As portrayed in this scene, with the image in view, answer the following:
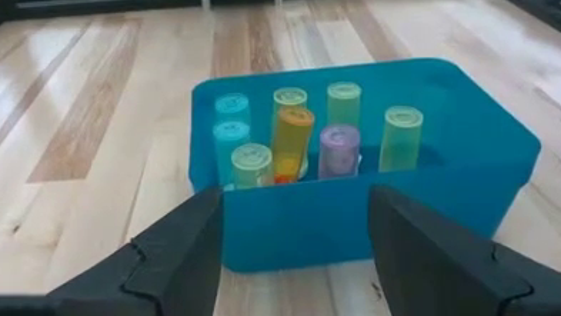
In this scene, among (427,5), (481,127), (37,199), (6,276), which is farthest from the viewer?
(427,5)

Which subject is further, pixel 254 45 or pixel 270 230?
pixel 254 45

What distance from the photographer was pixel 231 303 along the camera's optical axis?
256 millimetres

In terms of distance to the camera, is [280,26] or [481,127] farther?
[280,26]

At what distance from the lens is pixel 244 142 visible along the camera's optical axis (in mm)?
273

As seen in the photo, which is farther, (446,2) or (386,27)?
(446,2)

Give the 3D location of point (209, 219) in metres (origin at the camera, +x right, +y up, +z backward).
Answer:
(-0.013, -0.011, -0.087)

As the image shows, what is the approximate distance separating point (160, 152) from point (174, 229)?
0.30m

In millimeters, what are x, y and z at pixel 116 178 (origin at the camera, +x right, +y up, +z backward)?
(-124, -15, -345)

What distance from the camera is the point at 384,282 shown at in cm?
10.1

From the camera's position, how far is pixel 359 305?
0.25m

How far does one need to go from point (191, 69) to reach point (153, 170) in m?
0.18

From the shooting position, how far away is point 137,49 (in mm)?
547

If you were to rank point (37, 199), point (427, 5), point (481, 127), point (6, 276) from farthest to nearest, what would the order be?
point (427, 5) → point (37, 199) → point (481, 127) → point (6, 276)

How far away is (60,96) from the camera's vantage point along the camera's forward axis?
45.5cm

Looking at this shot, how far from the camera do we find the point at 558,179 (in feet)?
1.08

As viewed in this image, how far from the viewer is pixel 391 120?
281 mm

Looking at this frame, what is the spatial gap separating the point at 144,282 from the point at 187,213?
0.03 meters

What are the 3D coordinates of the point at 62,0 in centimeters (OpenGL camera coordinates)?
(-33.3, 23.9, -67.3)

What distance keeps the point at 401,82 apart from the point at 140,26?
0.41 m

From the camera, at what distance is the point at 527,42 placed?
1.723ft

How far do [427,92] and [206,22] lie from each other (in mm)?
364

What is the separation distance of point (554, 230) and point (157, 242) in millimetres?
286
